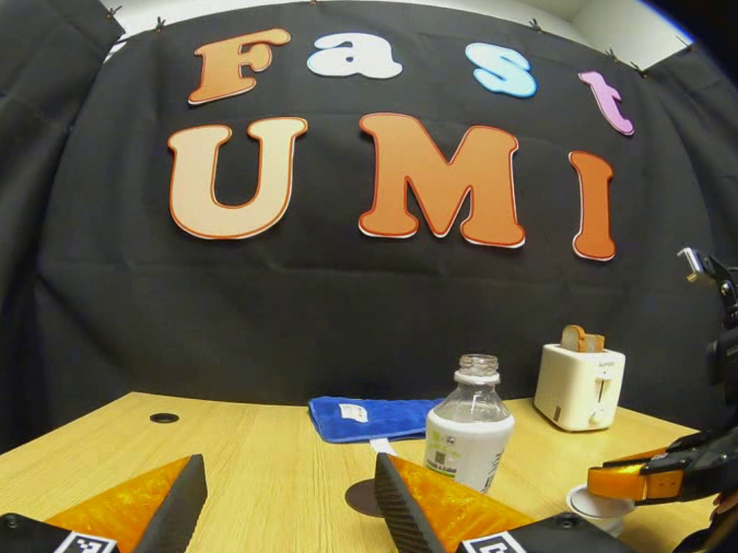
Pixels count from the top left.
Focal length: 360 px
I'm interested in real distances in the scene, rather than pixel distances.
How much is the distance from the spot at pixel (523, 383) to the spot at pixel (374, 516)? Answer: 564 millimeters.
Quick one: the spot at pixel (232, 118) or the spot at pixel (374, 516), which is farther out from the camera? Answer: The spot at pixel (232, 118).
Estimate how far the spot at pixel (86, 87) lies from the spot at pixel (167, 87) in the physical scene. Answer: 286 millimeters.
How far does the camera sit from the spot at pixel (86, 87)? Answer: 604 millimeters.
Checking: how far is the spot at pixel (469, 122) from my camera right now? Answer: 721 millimeters.
At what distance from the camera does the spot at pixel (167, 87) appear? Answer: 656 millimeters.
Of the spot at pixel (82, 519) and the spot at pixel (523, 383), which is a longer way from the camera? Answer: The spot at pixel (523, 383).
